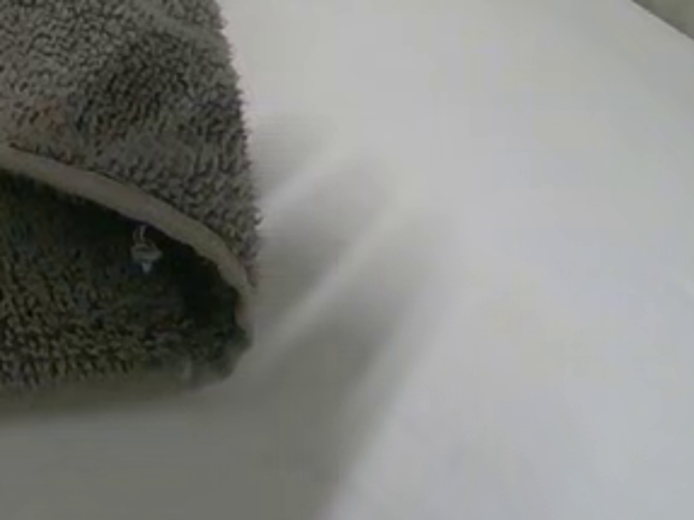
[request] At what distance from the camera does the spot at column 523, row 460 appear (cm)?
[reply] The range from the camera to the spot at column 523, row 460 is 23.4 cm.
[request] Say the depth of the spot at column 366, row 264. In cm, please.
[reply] The depth of the spot at column 366, row 264 is 25.6 cm.
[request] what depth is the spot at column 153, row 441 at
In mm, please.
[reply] Relative to the camera, the spot at column 153, row 441 sits at a depth of 178 mm.
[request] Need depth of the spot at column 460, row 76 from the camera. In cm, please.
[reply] The z-distance from the camera to the spot at column 460, row 76 is 38.4 cm.
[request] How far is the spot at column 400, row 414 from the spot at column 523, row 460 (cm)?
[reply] The segment joining the spot at column 400, row 414 and the spot at column 523, row 460 has a length of 3.3 cm.
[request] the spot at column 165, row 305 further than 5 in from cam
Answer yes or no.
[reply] yes
